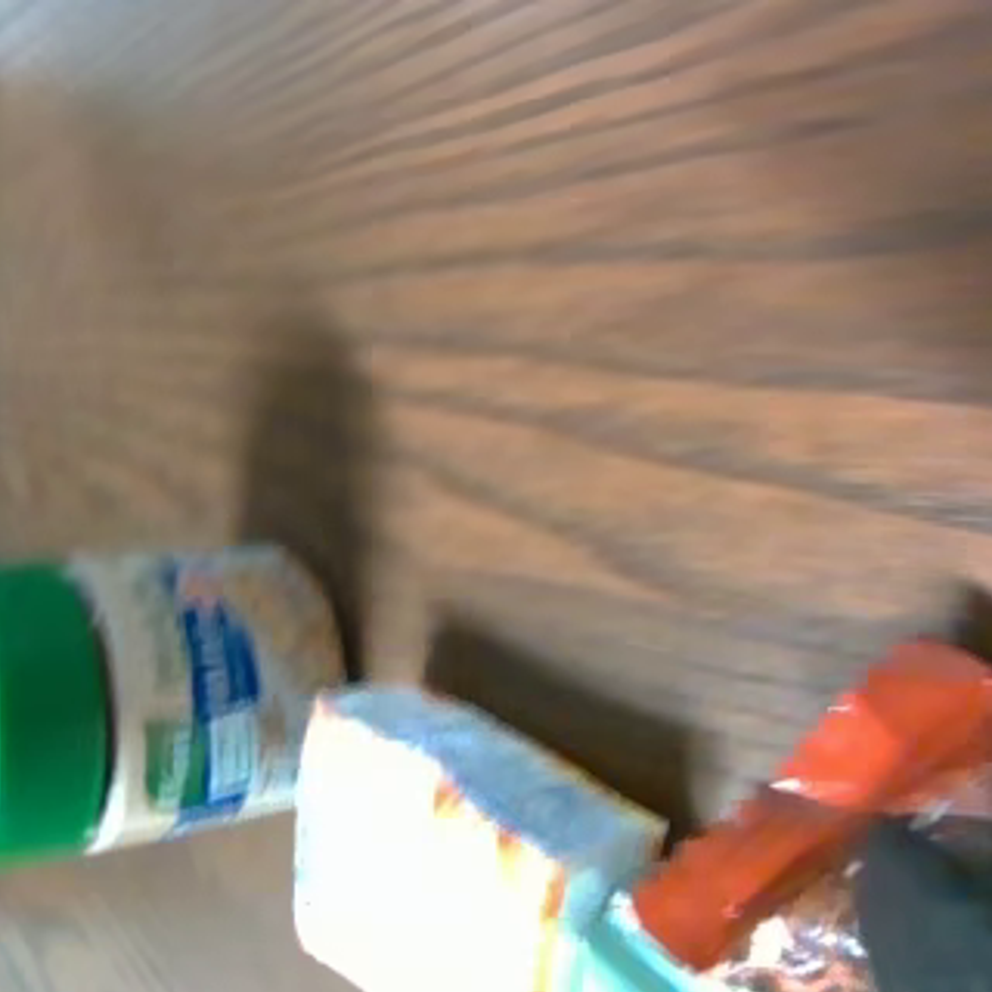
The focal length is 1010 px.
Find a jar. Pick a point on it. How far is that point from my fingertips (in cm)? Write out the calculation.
Where the fingertips would meet: pixel (360, 922), depth ≈ 9.5 cm
Jar: pixel (128, 668), depth ≈ 20.8 cm
Ahead = object depth - fingertip depth = 20.8 - 9.5 = 11.3 cm
Right of the fingertips ≈ -4.8 cm
Down from the fingertips ≈ -1.1 cm
Distance = √(ahead² + right² + down²) = √(11.3² + (-4.8)² + (-1.1)²) = 12.3 cm
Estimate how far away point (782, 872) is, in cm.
12.3
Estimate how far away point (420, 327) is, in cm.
21.3
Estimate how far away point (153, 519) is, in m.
0.337
